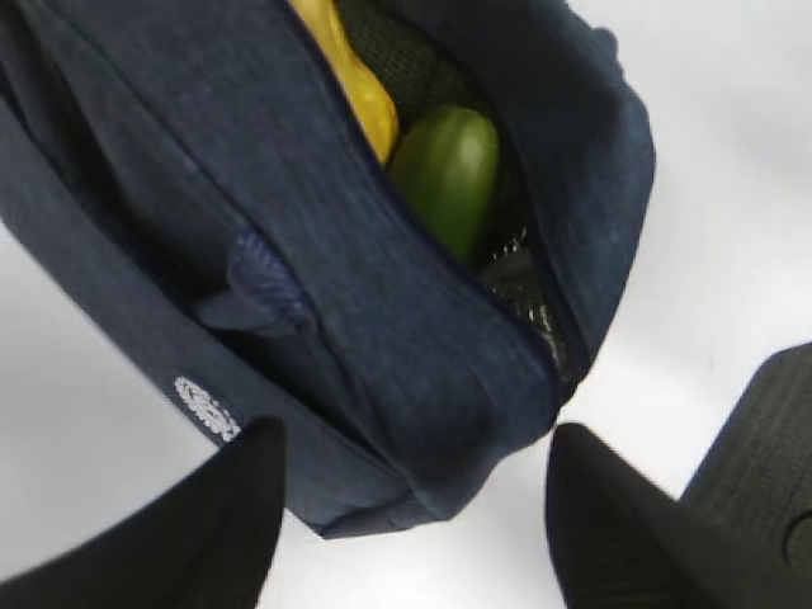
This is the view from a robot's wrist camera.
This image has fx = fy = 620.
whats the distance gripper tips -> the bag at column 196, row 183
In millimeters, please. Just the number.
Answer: 69
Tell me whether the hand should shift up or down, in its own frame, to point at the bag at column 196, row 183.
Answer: up
